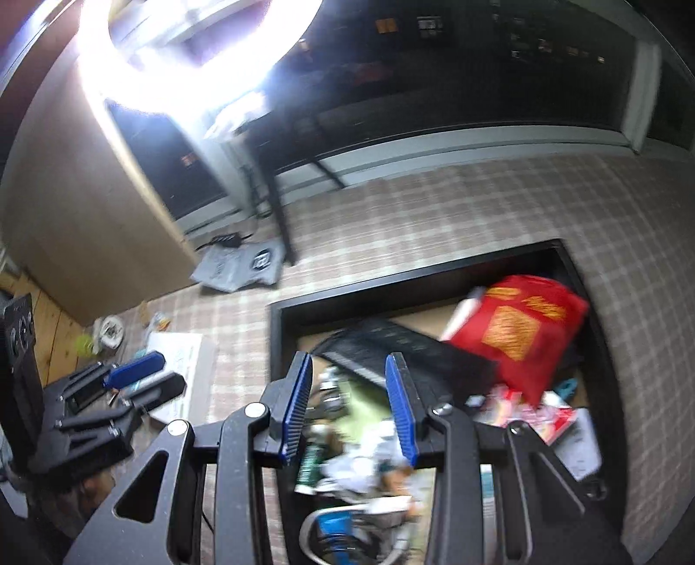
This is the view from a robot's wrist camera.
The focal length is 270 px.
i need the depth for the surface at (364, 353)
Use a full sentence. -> Along the camera's viewing axis, the surface at (364, 353) is 8.2 in out.
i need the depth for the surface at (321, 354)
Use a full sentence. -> Along the camera's viewing axis, the surface at (321, 354) is 8.6 in out.
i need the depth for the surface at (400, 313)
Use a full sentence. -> Along the camera's viewing axis, the surface at (400, 313) is 10.5 in out.
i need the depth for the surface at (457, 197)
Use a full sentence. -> Along the camera's viewing axis, the surface at (457, 197) is 12.5 in out.
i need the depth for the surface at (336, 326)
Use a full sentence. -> Along the camera's viewing axis, the surface at (336, 326) is 10.9 in out.
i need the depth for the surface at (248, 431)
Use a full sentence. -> Along the camera's viewing axis, the surface at (248, 431) is 2.5 in out.
